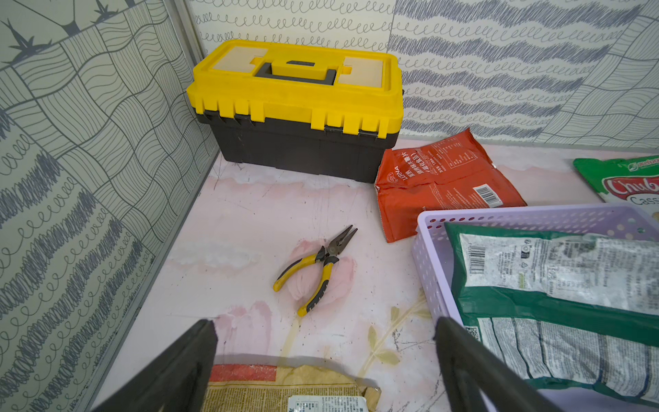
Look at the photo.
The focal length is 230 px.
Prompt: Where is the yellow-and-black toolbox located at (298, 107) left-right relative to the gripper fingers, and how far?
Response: left: 0.041 m

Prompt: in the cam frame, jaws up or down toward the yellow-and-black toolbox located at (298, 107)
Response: up

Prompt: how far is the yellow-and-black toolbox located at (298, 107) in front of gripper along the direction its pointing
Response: 0.318 m

